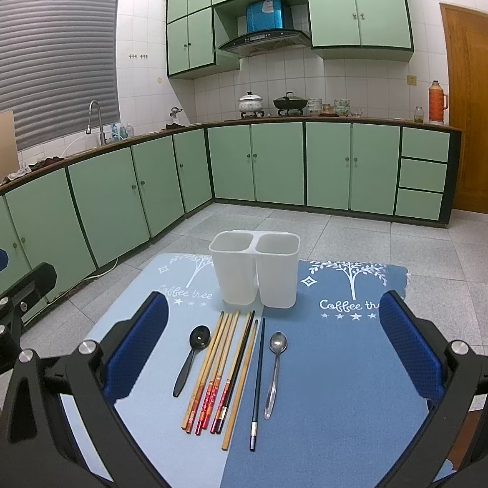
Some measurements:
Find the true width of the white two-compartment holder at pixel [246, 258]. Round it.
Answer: 14 cm
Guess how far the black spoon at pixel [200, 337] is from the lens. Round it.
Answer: 38 cm
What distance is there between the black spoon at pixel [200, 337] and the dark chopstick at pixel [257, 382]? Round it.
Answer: 13 cm
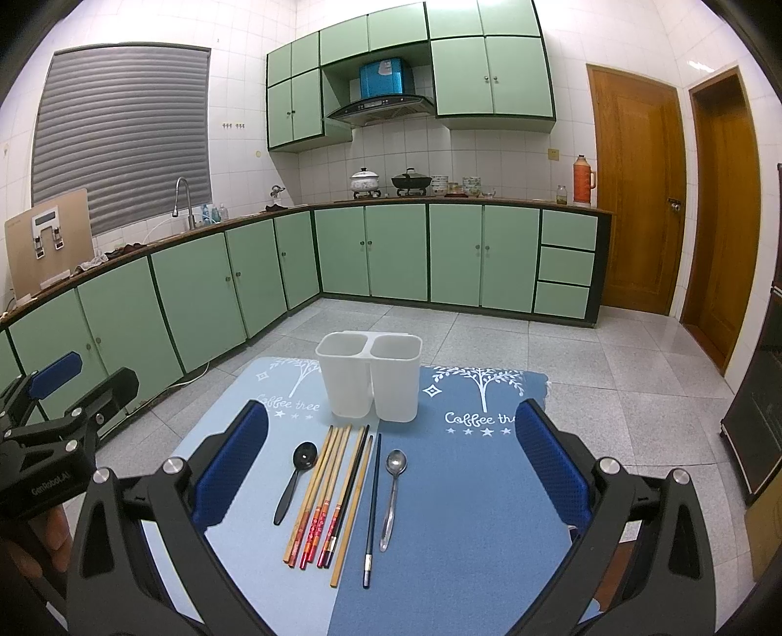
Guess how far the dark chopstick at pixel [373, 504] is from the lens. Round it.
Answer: 32 cm
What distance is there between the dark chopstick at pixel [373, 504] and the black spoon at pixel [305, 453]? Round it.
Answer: 13 cm
